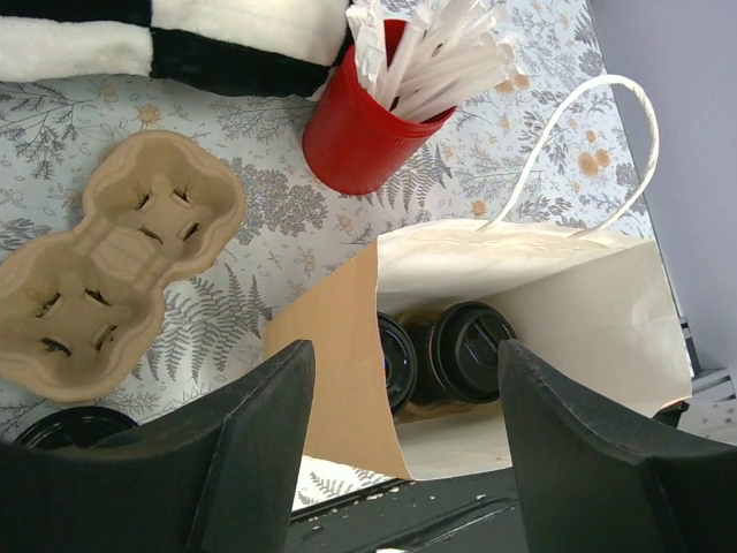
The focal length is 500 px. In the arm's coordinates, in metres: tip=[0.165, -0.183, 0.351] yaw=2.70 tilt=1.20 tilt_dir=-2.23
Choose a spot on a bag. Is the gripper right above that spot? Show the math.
Bag: pixel (574, 282)
Where the gripper would land: (226, 393)
Gap right in the image ~ 0.228 m
Gap up in the image ~ 0.086 m
Image right, in the arm's axes = (cos(yaw), sin(yaw)) = (cos(2.70), sin(2.70)) = (-0.904, 0.427)
Image up, in the arm's axes = (-sin(yaw), cos(yaw)) = (-0.427, -0.904)
Move = gap right * image right + gap up * image up = 0.228 * (-0.904, 0.427) + 0.086 * (-0.427, -0.904) = (-0.243, 0.020) m
New position = tip + move = (0.165, -0.183) + (-0.243, 0.020) = (-0.078, -0.163) m
Length of the move = sqrt((-0.243)**2 + 0.020**2) = 0.244 m
Lined up (within 0.02 m)? 0.244 >= 0.02, so no
